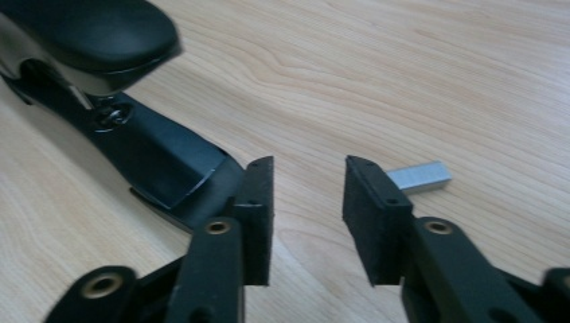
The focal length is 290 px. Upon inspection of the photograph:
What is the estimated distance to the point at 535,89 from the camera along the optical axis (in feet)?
0.69

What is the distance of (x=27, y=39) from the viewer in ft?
0.33

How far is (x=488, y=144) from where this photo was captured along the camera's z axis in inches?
7.21

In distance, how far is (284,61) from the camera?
0.24m

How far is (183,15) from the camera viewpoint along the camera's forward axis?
0.29m

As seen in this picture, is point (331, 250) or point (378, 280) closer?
point (378, 280)

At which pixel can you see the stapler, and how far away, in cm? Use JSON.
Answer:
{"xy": [161, 154], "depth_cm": 17.0}

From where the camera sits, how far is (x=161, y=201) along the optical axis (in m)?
0.15

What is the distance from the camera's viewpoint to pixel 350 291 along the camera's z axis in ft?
0.45

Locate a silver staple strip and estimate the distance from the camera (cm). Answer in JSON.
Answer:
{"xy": [420, 176], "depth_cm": 15.9}

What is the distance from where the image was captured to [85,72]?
0.09 meters

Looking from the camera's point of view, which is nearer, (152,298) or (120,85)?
(152,298)

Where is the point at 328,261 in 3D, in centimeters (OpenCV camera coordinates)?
(2.2, 5.0, 14.4)

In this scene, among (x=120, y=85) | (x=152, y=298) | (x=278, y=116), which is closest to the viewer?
(x=152, y=298)

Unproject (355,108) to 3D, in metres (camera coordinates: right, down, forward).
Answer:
(0.050, -0.037, 0.206)

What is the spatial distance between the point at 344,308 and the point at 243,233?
0.274 ft

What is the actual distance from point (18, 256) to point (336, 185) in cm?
17.4

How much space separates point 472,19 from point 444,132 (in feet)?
0.51

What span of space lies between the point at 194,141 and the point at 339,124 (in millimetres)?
95
